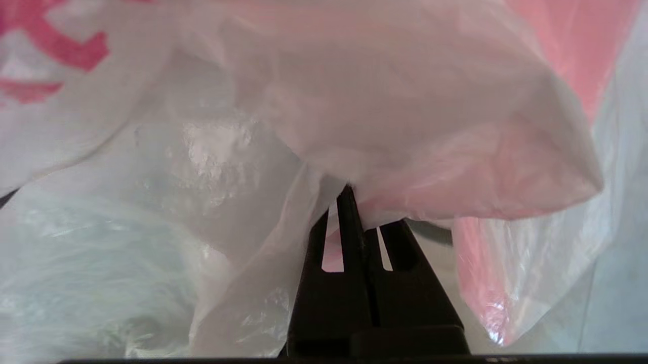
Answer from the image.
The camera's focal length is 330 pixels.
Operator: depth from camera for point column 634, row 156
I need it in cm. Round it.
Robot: 36 cm
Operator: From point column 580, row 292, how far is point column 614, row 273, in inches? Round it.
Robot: 2 in
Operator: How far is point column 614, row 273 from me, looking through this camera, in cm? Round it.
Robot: 44 cm
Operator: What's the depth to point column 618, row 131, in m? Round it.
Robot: 0.35 m
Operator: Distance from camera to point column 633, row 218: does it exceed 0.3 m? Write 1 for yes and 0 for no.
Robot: 1
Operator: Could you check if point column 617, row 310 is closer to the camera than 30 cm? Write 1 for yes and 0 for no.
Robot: 0
